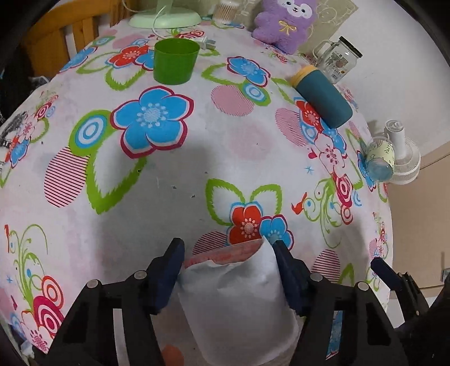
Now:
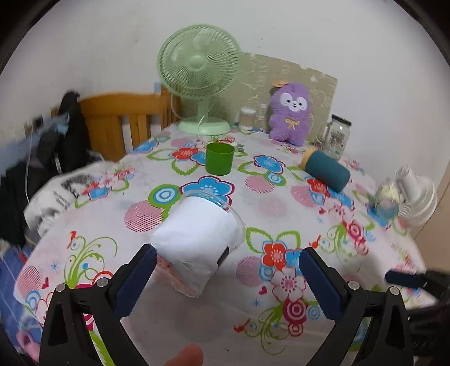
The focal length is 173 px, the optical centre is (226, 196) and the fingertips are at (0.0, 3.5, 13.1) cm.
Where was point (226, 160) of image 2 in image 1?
[184, 64]
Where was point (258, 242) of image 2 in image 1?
[224, 206]
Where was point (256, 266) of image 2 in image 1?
[219, 248]
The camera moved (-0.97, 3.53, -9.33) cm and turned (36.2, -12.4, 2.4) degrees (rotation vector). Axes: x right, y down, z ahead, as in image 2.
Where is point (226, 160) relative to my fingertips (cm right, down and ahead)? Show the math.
Match in image 1: (184, 64)
Lens distortion: too large to triangulate
Depth by eye: about 29.6 cm
Right of the camera = (x - centre x) * depth / focal length = (226 - 226) * 29.6 / 173 = 0.0 cm
Down from the camera = (y - centre y) * depth / focal length = (160 - 196) * 29.6 / 173 = -6.2 cm
From the fingertips = (right, down, depth) - fingertips = (0.0, -6.2, 29.6) - (0.0, 3.5, 13.1) = (0.0, -9.7, 16.5) cm
Between the fingers? no
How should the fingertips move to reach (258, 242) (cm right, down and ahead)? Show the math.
Match in image 1: (224, 206)
Lens distortion: small
Without the rotation = (224, 206) rotated by (-36.2, 12.4, -2.4) degrees = (272, 341)
Shift in y = 341 - 242 = 99 px
Pixels from centre = 341 - 196 = 145 px
Depth = (focal length * move down - pixels from centre * move ahead) / shift = (173 * 3.53 - 145 * (-9.33)) / 99 = (610.69 - (-1352.85)) / 99 = 1963.54 / 99 = 19.8 cm
Right of the camera: about 3.8 cm
Down from the camera: about 5.4 cm
From the fingertips = (right, down, depth) - fingertips = (3.8, 5.4, 19.8) - (0.0, 3.5, 13.1) = (3.8, 1.9, 6.7) cm
Between the fingers? no
